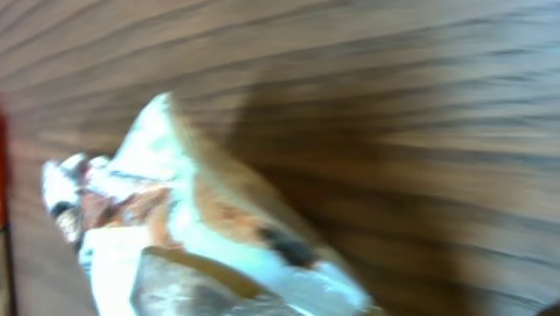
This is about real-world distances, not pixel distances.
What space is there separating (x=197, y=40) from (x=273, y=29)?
0.092 feet

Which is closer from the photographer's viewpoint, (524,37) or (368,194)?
(524,37)

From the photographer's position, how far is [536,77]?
79mm

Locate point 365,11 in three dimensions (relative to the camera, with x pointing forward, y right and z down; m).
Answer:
(0.098, 0.017, -0.029)

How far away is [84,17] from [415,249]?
0.133m

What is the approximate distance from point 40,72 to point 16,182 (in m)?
0.081

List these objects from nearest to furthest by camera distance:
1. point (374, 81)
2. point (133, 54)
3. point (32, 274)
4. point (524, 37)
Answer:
point (524, 37), point (374, 81), point (133, 54), point (32, 274)

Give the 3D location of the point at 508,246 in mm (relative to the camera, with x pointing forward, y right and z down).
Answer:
(90, 44, 17)

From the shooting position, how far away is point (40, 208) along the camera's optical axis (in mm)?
247

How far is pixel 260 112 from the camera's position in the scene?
0.126 meters

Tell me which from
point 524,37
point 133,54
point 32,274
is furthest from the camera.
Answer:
point 32,274

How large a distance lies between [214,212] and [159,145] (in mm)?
20

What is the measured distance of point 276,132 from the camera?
124 millimetres

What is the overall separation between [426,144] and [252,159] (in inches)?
2.02

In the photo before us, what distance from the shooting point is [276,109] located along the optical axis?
122mm

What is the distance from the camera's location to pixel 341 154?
11.2cm

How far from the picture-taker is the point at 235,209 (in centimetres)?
10.7

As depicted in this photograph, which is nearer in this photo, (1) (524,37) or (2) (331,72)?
(1) (524,37)

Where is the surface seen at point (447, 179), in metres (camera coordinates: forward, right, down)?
(0.095, 0.033, 0.004)

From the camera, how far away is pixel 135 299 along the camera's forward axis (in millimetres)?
129

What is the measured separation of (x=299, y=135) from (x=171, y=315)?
53 mm

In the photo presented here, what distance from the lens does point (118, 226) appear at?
12.8 centimetres

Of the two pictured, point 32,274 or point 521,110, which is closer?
point 521,110
